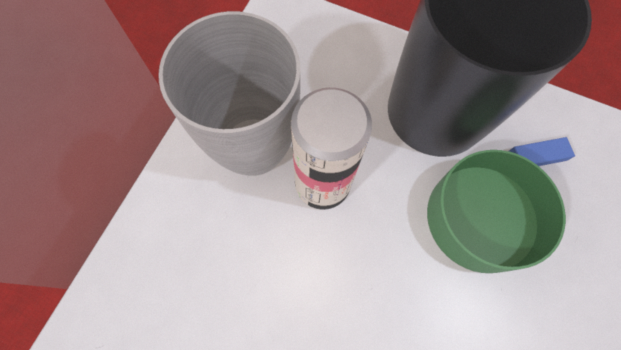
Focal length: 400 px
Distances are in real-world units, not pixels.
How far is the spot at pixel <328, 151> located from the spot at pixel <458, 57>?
around 4.1 inches

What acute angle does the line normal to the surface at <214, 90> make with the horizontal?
around 8°

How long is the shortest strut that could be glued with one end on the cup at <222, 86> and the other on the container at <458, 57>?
around 3.5 inches

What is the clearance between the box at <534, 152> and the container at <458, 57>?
around 1.1 inches

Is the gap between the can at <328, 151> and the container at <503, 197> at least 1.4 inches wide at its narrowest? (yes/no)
yes

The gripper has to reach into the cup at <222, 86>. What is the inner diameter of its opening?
around 3.6 inches

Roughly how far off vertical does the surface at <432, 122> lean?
around 2°

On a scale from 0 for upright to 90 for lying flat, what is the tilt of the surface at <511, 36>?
around 2°

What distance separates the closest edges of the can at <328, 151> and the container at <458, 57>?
around 2.4 inches

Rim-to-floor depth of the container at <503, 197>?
around 1.5 inches

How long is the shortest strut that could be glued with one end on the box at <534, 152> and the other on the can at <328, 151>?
around 6.3 inches

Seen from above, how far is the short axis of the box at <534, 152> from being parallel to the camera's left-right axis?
around 76°

